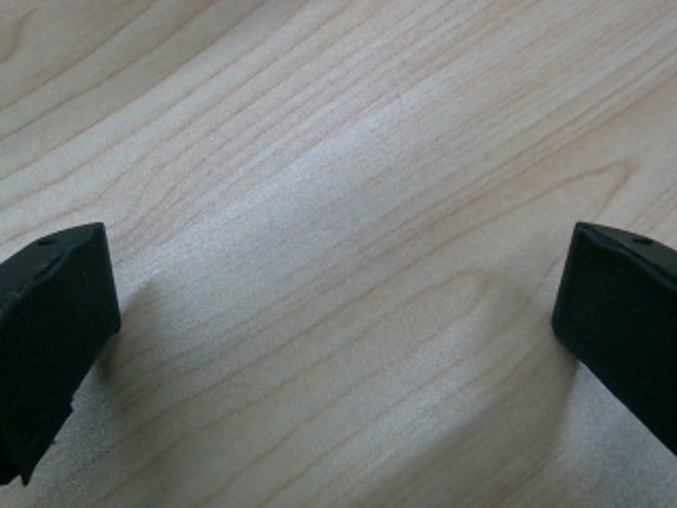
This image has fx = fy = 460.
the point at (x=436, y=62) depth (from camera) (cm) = 13
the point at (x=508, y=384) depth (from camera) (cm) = 9
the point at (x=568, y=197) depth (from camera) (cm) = 11
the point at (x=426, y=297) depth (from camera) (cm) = 10
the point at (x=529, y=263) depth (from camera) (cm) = 11
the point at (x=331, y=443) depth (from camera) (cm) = 9
